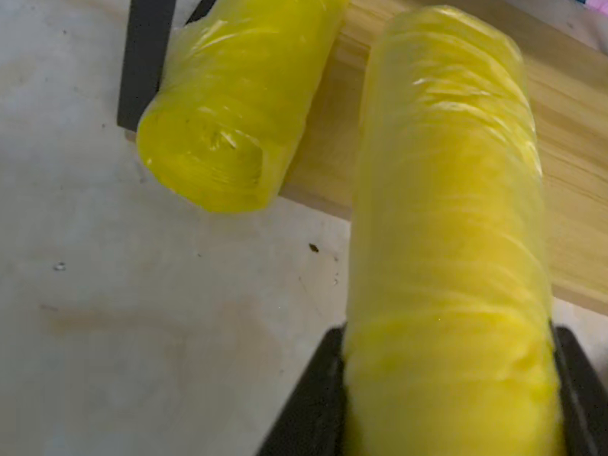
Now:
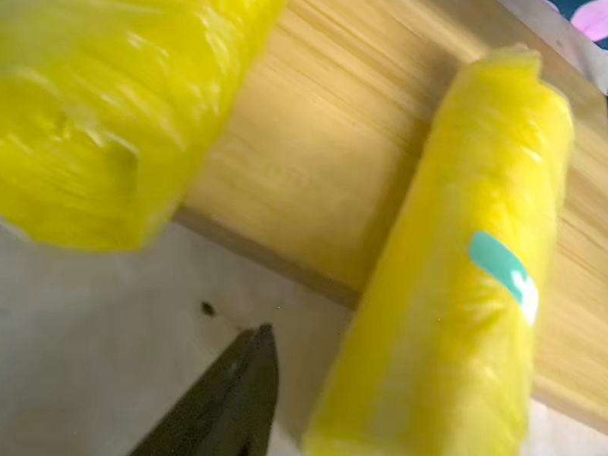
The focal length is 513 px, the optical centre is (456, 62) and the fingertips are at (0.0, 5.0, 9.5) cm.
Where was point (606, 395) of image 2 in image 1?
out of view
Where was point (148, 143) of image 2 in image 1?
[264, 138]
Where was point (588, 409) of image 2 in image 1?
[607, 302]
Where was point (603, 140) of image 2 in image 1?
out of view
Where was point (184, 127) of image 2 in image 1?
[281, 128]
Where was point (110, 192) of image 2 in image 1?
[242, 178]
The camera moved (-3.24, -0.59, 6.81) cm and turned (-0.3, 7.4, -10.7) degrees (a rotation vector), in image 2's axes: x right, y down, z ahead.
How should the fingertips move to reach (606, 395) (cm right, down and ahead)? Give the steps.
In image 1: out of view, so can't triangulate
Depth by eye: about 21.3 cm
Right of the camera: about 6.3 cm
Down from the camera: about 13.0 cm
From the fingertips = (right, down, depth) - fingertips = (6.3, 13.0, 21.3) - (0.0, 5.0, 9.5) = (6.3, 8.0, 11.8) cm
Would the fingertips close on that exact spot? no
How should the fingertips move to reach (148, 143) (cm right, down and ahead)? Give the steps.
In image 1: (264, 138)
Lens distortion: small
Corrected for the turn = (264, 138) rotated by (0.3, -7.4, 10.7) degrees = (173, 94)
Shift in y = 94 - 143 = -49 px
Pixels from centre = 94 - 62 = 32 px
Depth = (focal length * move down - pixels from centre * move ahead) / shift = (513 * (-0.59) - 32 * 6.81) / (-49) = (-302.67 - 217.92) / (-49) = -520.59 / (-49) = 10.6 cm
Right of the camera = (x - centre x) * depth / focal length = (148 - 456) * 10.6 / 513 = -6.4 cm
Down from the camera = (y - centre y) * depth / focal length = (143 - 62) * 10.6 / 513 = 1.7 cm
From the fingertips = (right, down, depth) - fingertips = (-6.4, 1.7, 10.6) - (0.0, 5.0, 9.5) = (-6.4, -3.3, 1.1) cm
Would the fingertips close on that exact spot? no
